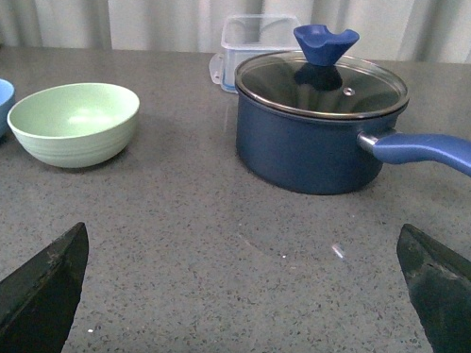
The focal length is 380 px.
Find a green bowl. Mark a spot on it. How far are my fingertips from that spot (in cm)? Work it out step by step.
Where the fingertips would meet: at (234, 233), depth ~ 10.0 cm
Green bowl: at (71, 126), depth ~ 45.5 cm
Ahead = object depth - fingertip depth = 45.5 - 10.0 = 35.5 cm
Right of the fingertips ~ -17.1 cm
Down from the fingertips ~ -5.0 cm
Straight-line distance = sqrt(ahead**2 + right**2 + down**2) = sqrt(35.5**2 + (-17.1)**2 + (-5.0)**2) = 39.7 cm
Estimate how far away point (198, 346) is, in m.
0.23
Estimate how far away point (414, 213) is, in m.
0.34
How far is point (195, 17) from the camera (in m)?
0.74
